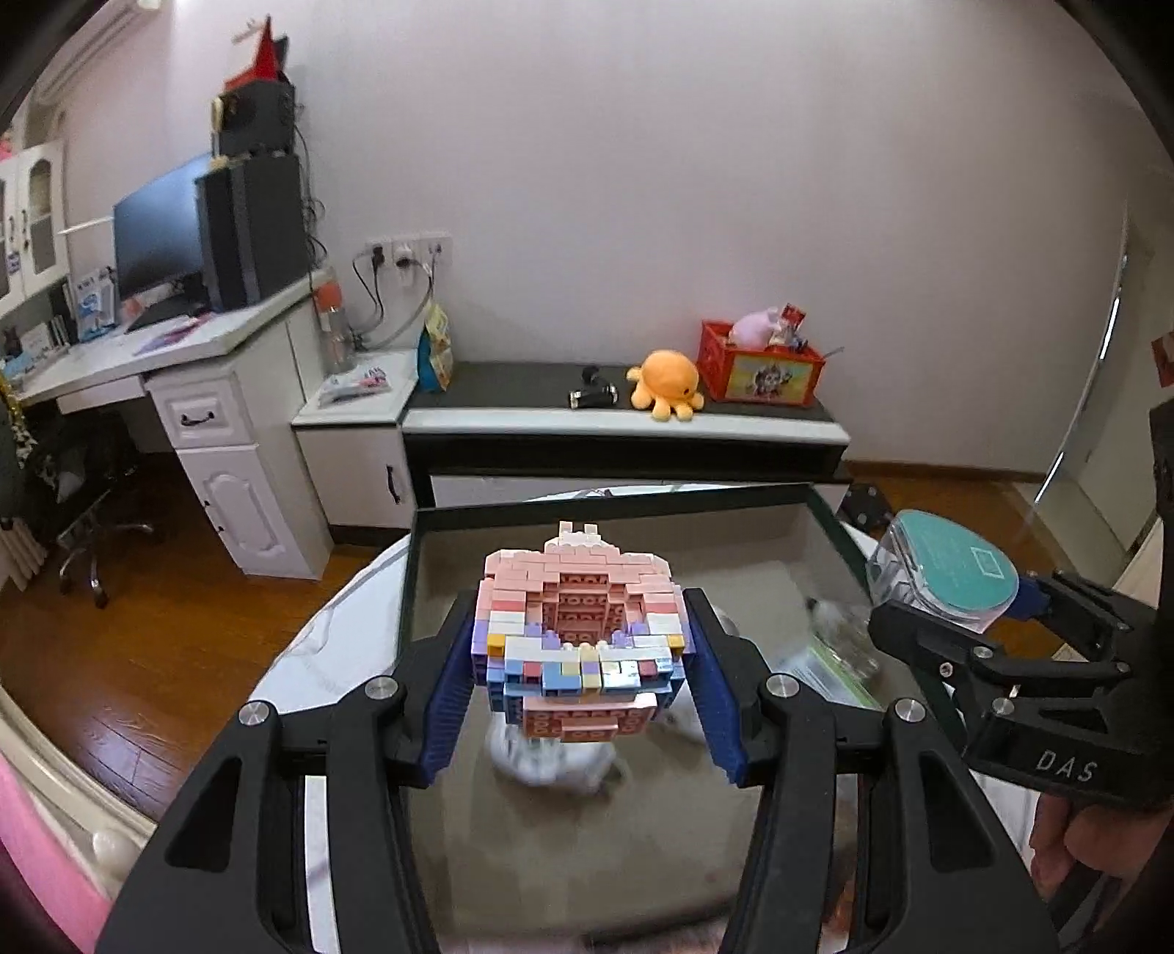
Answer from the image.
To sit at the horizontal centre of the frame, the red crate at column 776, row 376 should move left.
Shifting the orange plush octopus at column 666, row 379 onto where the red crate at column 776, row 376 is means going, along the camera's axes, 33.6 cm right, 4.6 cm up and 8.7 cm forward.
